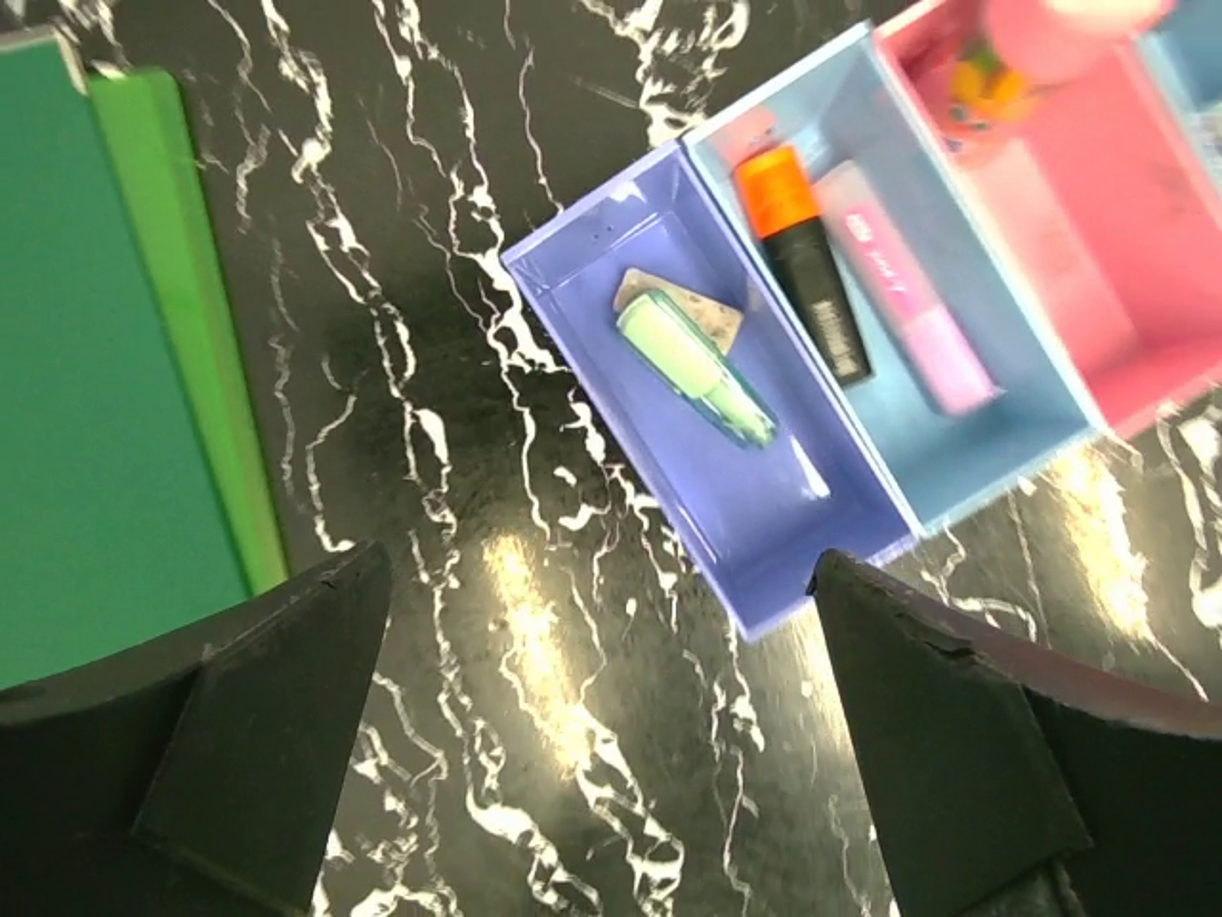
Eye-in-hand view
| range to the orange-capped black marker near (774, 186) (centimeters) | 31.4 |
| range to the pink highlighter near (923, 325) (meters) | 0.312 |
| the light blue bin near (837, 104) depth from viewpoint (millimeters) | 293 |
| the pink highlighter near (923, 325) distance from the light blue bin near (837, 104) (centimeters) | 9.6 |
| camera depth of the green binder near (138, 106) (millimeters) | 335 |
